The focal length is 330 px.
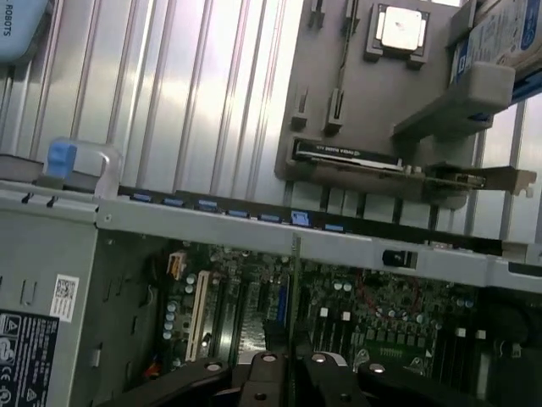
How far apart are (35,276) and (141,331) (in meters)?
0.130

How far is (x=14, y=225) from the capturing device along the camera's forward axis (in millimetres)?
190

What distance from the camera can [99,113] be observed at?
35.6 cm

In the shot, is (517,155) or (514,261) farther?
(517,155)

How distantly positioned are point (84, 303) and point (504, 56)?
0.353m

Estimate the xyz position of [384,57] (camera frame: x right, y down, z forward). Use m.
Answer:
(0.121, -0.160, 0.352)

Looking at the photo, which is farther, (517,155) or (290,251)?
(517,155)

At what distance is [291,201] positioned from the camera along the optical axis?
36.0cm

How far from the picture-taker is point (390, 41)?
1.116 ft

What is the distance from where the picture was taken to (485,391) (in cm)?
33.0

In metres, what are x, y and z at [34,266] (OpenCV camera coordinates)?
(-0.136, 0.034, 0.190)

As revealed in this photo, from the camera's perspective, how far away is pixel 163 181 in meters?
0.355

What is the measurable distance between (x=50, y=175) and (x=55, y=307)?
77 mm

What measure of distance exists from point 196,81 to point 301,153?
6.23 inches

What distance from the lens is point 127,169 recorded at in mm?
356

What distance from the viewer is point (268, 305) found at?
33.8 cm

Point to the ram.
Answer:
[295,280]

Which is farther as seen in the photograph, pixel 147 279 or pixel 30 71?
pixel 30 71

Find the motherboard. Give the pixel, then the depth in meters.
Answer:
(365, 309), 0.339 meters
